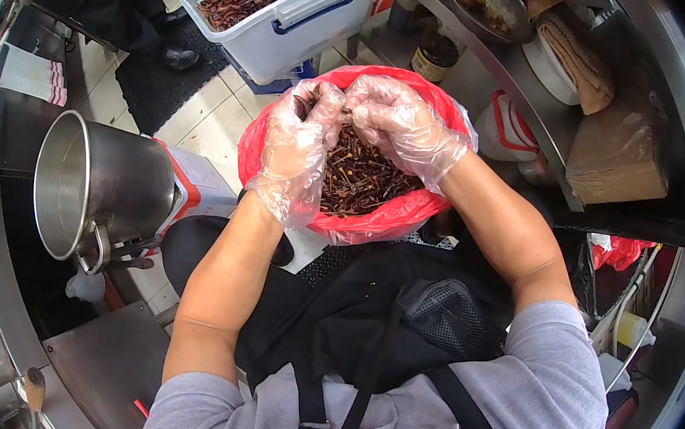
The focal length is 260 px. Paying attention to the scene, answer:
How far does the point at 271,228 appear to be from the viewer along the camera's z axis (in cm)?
29.2

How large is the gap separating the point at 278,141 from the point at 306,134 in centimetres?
2.9

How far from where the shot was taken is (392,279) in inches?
17.82

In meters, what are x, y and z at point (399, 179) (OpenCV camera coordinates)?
(0.085, -0.052, 0.387)

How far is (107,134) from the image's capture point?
0.969 feet

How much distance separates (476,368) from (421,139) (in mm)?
243

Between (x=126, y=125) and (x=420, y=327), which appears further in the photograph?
(x=126, y=125)

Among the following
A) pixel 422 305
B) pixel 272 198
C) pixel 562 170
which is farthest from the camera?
pixel 562 170

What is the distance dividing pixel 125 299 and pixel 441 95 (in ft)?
4.23

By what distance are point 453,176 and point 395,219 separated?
0.350ft

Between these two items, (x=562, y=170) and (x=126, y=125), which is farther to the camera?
(x=126, y=125)

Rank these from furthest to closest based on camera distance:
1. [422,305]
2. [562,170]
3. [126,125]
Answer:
[126,125]
[562,170]
[422,305]

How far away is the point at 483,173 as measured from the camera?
10.82 inches

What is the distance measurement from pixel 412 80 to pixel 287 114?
7.22 inches

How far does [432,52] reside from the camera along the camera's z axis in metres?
0.53

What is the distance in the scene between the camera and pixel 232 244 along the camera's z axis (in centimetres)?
27.5

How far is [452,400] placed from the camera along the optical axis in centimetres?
17.5

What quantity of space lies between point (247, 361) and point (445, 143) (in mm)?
410

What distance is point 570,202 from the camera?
0.36m

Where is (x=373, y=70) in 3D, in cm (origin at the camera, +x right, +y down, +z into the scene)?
(4.3, -19.3, 31.6)

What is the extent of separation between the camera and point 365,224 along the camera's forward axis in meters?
0.36

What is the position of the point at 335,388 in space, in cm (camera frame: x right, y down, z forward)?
(-0.5, 18.9, 24.2)
